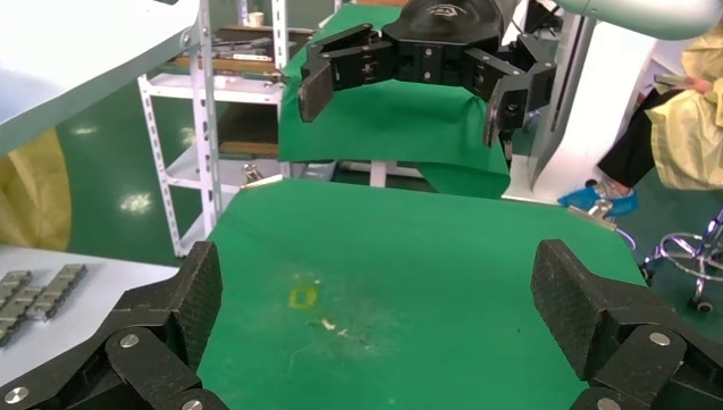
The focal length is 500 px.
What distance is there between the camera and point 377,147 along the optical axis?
1355 millimetres

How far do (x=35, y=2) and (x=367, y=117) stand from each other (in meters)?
0.894

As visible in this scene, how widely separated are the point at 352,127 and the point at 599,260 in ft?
2.589

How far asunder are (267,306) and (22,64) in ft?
1.108

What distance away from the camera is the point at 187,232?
1797 millimetres

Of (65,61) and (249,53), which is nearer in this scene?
(65,61)

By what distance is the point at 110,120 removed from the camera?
2692 mm

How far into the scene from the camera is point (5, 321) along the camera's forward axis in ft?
2.044

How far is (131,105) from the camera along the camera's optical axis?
2.903 meters

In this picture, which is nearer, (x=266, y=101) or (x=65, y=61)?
(x=65, y=61)

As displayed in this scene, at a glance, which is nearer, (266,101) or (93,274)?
(93,274)

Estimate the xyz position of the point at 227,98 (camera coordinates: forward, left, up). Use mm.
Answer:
(1372, 374, 297)

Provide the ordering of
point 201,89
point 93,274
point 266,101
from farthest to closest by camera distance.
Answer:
point 266,101, point 93,274, point 201,89

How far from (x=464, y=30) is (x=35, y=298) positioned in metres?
0.676

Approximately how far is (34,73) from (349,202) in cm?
44.5

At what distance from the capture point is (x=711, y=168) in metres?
1.510

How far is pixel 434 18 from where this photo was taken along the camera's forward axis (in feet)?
1.050

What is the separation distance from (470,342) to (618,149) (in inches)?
55.74

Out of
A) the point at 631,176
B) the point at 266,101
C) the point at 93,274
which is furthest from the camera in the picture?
the point at 631,176

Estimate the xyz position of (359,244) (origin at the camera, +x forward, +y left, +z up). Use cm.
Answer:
(67.5, 0.4, -5.5)

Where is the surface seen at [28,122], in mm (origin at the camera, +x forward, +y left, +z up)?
(320, 222, 55)

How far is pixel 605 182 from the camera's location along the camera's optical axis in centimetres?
178.4

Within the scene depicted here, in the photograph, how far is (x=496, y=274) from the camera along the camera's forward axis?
64.5 cm
